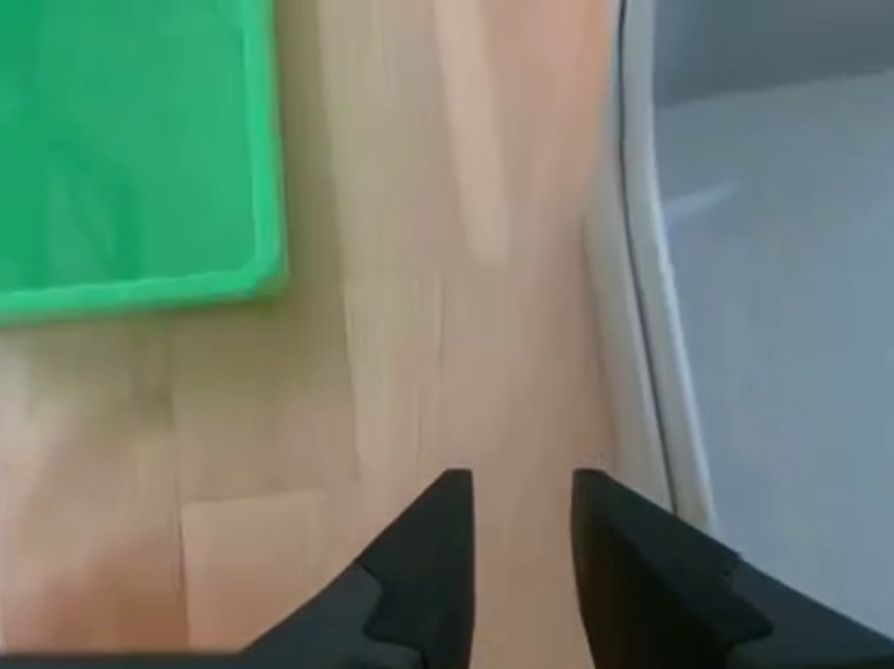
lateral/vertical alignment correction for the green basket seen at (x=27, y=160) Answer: 13.0 centimetres left and 4.9 centimetres up to line up with the green basket.
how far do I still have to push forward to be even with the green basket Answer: Close to 10.5 centimetres.
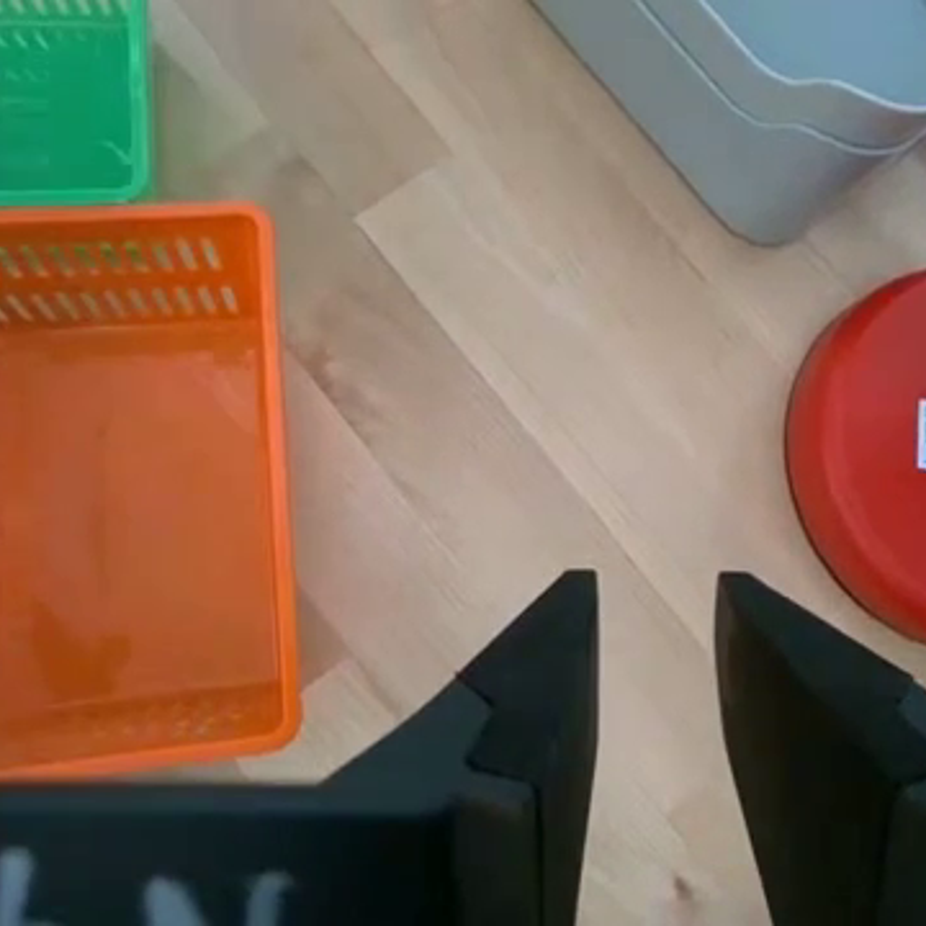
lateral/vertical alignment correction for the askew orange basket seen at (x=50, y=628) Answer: 17.8 centimetres left and 8.3 centimetres down to line up with the askew orange basket.
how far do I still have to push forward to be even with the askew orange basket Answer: Close to 12.9 centimetres.
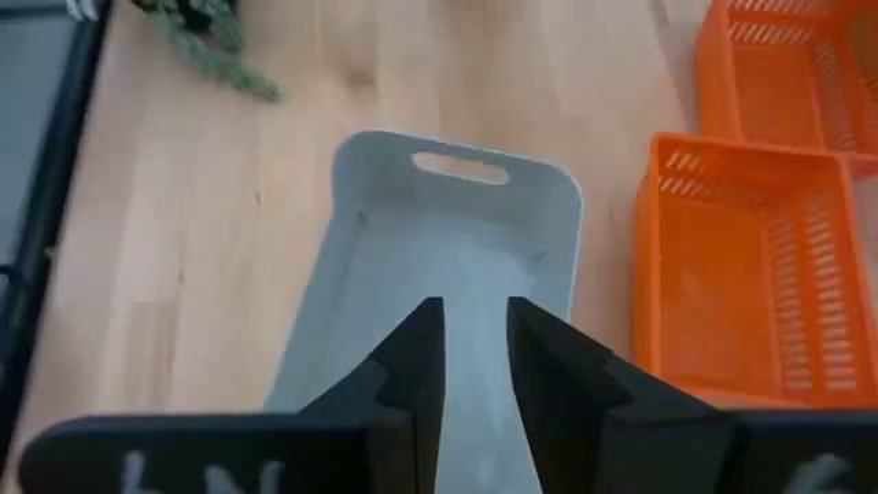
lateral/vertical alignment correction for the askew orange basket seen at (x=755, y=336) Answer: 19.7 centimetres right and 10.0 centimetres down to line up with the askew orange basket seen at (x=755, y=336).
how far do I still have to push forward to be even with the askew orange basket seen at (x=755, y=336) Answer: Close to 15.5 centimetres.
